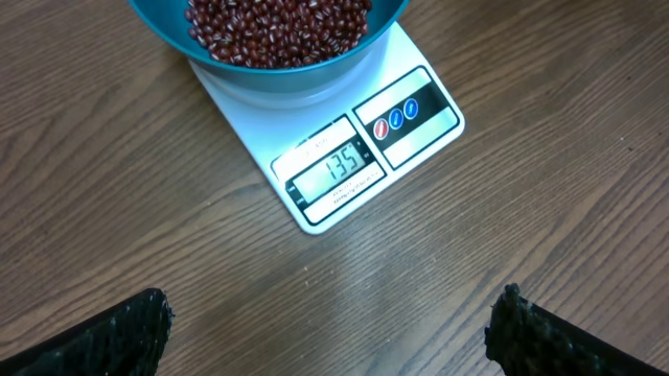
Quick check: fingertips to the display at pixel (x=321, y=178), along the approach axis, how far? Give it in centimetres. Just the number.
15.3
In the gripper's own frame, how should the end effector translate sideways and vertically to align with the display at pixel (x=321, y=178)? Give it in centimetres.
left: 1.0, then down: 2.9
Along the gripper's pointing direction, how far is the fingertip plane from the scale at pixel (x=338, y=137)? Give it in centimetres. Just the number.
16.9
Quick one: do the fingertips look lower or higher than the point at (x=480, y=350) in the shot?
higher
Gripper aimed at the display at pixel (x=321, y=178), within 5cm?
yes
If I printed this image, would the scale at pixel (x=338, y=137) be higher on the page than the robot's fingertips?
yes
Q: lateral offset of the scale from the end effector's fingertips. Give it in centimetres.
right: 0.2
